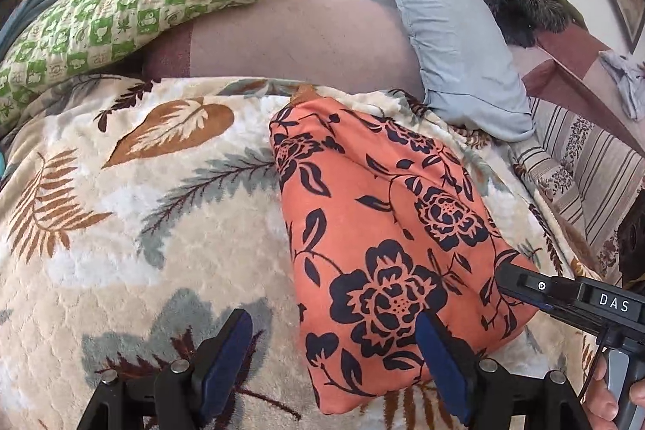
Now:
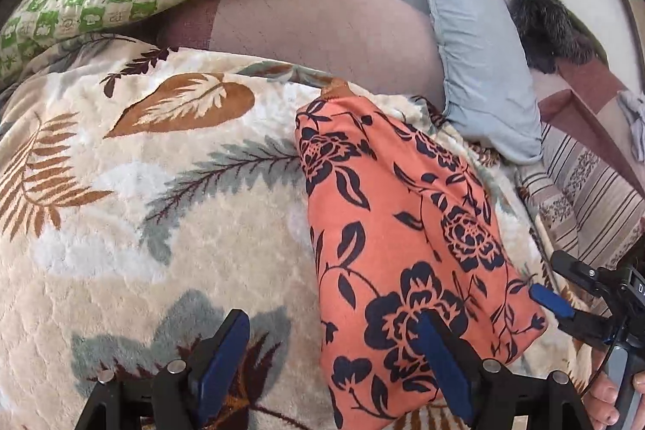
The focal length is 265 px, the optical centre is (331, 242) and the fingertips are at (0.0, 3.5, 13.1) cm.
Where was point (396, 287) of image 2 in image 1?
[361, 265]
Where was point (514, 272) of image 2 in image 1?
[503, 245]
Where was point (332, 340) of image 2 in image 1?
[303, 319]
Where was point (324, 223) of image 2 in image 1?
[292, 215]
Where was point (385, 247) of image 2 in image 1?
[347, 228]
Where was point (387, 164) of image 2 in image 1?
[357, 156]
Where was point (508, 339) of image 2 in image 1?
[506, 311]
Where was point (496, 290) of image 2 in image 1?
[481, 264]
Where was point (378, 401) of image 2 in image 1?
[349, 376]
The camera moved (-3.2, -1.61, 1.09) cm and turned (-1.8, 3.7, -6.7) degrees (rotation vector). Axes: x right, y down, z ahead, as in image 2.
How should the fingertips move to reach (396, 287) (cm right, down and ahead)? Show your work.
Match in image 1: (361, 265)
Lens distortion: small
With the camera's turn undone = (361, 265) rotated by (1.8, -3.7, 6.7) degrees = (341, 259)
Parallax in x = 341 - 396 = -55 px
Pixels from centre = 341 - 331 = 10 px
Depth = (focal length · move right - pixels from centre · move ahead) / parallax = (265 · (-3.2) - 10 · 1.09) / (-55) = (-848 - 10.9) / (-55) = -858.9 / (-55) = 15.6 cm
Right of the camera = (x - centre x) · depth / focal length = (396 - 331) · 15.6 / 265 = 3.8 cm
Down from the camera = (y - centre y) · depth / focal length = (287 - 242) · 15.6 / 265 = 2.6 cm
Offset = (right, down, depth) - fingertips = (3.8, 2.6, 15.6) - (0.0, 3.5, 13.1) = (3.8, -0.9, 2.5) cm
Between the fingers? no
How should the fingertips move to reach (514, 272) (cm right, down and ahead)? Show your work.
Match in image 1: (503, 245)
Lens distortion: too large to triangulate
Estimated depth ≈ 21.7 cm
Right of the camera ≈ 18.3 cm
Down from the camera ≈ 3.0 cm
Offset = (right, down, depth) - fingertips = (18.3, 3.0, 21.7) - (0.0, 3.5, 13.1) = (18.3, -0.5, 8.6) cm
Between the fingers? no
